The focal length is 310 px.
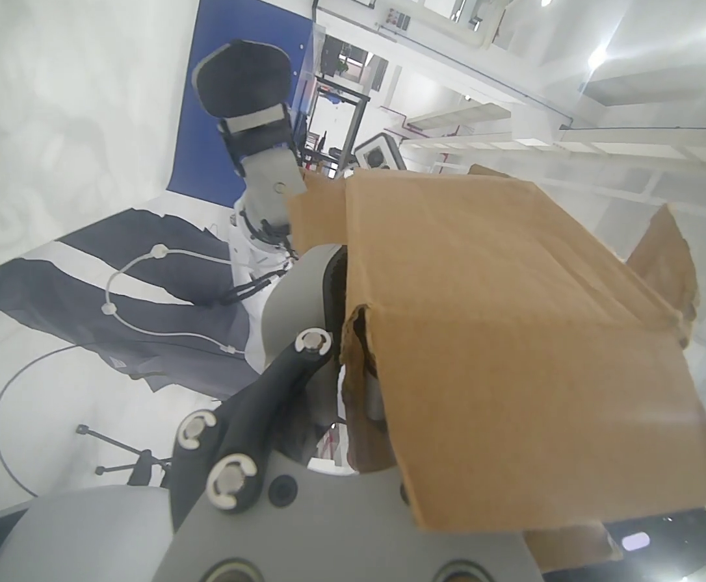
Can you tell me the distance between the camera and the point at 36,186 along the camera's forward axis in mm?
272

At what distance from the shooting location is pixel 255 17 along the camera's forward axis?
1.740 ft

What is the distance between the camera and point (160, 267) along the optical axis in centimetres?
88.9

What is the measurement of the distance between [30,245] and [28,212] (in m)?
0.034

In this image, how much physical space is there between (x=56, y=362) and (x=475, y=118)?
25.640 feet

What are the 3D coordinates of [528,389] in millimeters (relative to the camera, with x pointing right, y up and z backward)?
(38, -21, -66)

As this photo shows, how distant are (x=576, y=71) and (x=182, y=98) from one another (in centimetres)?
667.5

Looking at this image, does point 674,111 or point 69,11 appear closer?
point 69,11

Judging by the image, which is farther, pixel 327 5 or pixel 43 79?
pixel 327 5

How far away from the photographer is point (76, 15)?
9.76 inches

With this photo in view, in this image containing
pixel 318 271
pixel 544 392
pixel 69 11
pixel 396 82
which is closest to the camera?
pixel 544 392

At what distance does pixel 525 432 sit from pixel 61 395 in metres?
2.136

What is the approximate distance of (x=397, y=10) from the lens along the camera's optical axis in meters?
4.907

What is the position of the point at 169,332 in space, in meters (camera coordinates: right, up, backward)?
(-0.488, -0.110, -0.823)

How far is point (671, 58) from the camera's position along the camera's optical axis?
3393 mm

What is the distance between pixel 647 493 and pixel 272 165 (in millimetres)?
242

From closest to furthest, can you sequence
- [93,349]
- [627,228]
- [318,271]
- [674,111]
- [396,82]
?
[318,271]
[93,349]
[674,111]
[627,228]
[396,82]

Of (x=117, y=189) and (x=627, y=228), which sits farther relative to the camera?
(x=627, y=228)

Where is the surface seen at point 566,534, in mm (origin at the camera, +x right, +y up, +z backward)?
(44, -51, -63)

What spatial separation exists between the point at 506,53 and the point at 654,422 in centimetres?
730.3

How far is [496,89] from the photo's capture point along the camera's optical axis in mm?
5478

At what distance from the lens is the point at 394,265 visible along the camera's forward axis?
8.7 centimetres

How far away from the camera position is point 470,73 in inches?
210.40
